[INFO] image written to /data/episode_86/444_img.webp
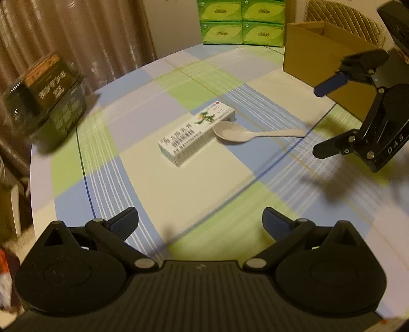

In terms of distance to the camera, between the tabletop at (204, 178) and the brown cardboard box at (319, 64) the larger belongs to the brown cardboard box.
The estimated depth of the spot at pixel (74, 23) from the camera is 0.740 meters.
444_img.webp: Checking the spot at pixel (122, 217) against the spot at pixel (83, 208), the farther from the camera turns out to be the spot at pixel (83, 208).
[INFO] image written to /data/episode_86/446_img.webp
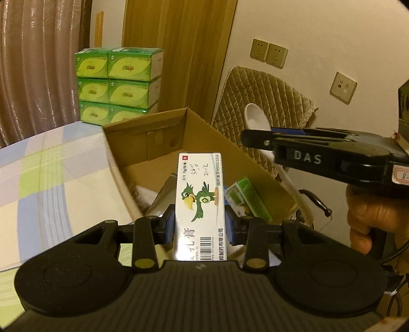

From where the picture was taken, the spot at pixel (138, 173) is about 0.435 meters away.
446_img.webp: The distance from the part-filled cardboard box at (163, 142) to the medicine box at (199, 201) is 0.347 meters.
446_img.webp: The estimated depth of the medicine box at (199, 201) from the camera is 0.144 meters.
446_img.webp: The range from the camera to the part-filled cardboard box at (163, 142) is 0.469 meters.
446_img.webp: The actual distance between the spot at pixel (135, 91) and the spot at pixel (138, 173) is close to 0.225 meters.
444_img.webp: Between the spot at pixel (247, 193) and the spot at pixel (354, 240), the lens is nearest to the spot at pixel (354, 240).
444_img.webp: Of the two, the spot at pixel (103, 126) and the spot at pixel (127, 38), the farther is the spot at pixel (127, 38).
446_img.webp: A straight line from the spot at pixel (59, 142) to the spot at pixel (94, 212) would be 0.301 meters long.
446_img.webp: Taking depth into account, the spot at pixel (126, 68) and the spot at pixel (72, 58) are 0.991 meters apart.
